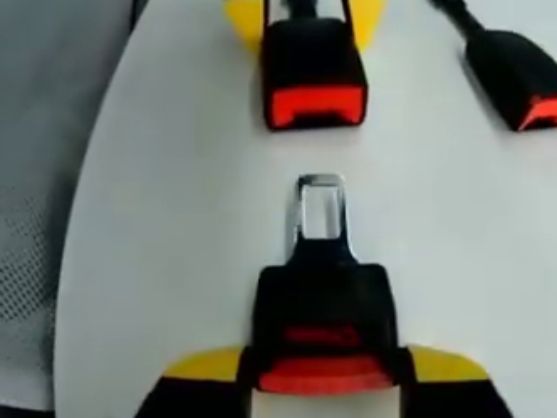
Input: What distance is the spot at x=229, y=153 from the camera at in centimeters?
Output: 17 cm
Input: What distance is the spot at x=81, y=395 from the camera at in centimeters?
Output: 13 cm
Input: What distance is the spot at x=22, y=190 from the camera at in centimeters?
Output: 16 cm
